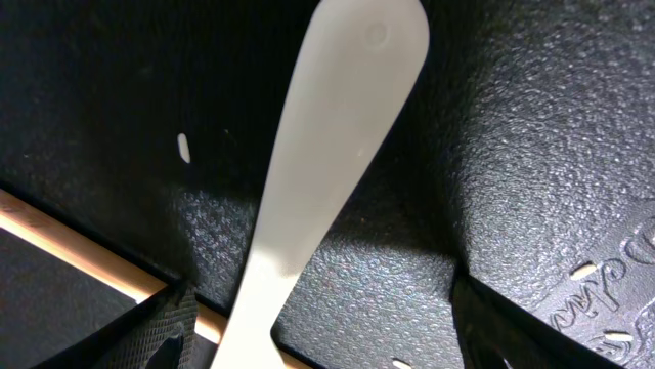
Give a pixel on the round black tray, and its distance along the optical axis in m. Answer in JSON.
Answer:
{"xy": [532, 154], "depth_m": 0.074}

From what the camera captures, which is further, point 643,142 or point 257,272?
point 257,272

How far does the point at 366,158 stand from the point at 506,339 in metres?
0.048

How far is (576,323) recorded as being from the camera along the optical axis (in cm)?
9.7

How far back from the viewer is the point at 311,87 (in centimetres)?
7.0

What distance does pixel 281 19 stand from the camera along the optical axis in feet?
0.215

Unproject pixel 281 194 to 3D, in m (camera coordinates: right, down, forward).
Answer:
(-0.011, 0.003, 0.083)

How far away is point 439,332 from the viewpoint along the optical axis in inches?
4.08

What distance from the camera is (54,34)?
0.232 feet

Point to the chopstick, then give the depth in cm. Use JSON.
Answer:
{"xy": [72, 251], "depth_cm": 9.5}

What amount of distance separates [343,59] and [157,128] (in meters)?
0.047

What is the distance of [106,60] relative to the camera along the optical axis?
0.072 metres

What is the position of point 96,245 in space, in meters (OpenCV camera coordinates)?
(-0.068, 0.019, 0.099)

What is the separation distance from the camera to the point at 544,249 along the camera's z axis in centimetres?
8.5

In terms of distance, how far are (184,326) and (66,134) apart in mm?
58

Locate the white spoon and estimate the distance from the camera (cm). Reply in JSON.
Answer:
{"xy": [328, 154], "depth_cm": 7.7}

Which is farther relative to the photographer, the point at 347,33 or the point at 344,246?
the point at 344,246

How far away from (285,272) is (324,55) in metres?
0.060

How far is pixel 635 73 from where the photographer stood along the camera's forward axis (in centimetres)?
6.4

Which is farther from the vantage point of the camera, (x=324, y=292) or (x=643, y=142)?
(x=324, y=292)
